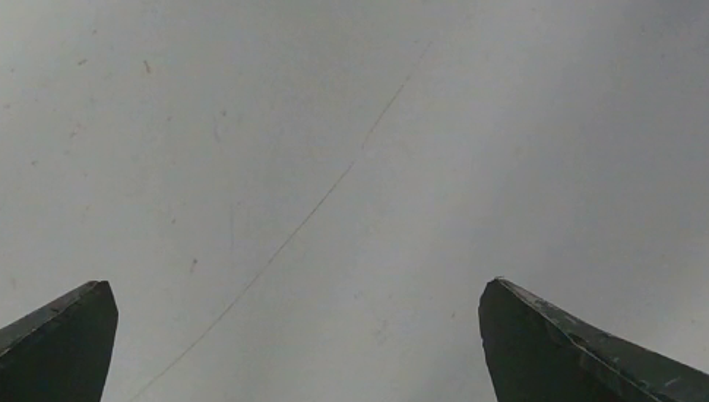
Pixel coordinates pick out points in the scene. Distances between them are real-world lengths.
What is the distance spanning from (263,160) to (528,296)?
221 millimetres

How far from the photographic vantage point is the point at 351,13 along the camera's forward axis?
1.077ft

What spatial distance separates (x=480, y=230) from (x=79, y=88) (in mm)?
229

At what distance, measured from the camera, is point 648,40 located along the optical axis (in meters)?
0.322

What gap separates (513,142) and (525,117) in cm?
1.4

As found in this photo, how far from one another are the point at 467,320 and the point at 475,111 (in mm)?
107

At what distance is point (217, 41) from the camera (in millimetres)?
332

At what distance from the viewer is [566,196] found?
32.5 centimetres

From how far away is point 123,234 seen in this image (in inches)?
13.26

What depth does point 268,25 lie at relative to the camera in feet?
1.084

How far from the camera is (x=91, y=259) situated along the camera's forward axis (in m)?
0.338

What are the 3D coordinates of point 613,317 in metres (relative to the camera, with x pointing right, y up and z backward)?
(0.129, -0.059, -0.326)

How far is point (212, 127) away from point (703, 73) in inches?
9.70

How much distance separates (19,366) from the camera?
93mm

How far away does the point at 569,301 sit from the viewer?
12.85 inches

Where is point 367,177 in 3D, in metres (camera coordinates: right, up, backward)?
(0.006, 0.012, -0.330)

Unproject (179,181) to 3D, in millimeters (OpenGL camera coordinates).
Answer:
(-96, 10, -335)

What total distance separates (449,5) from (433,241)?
0.120 meters
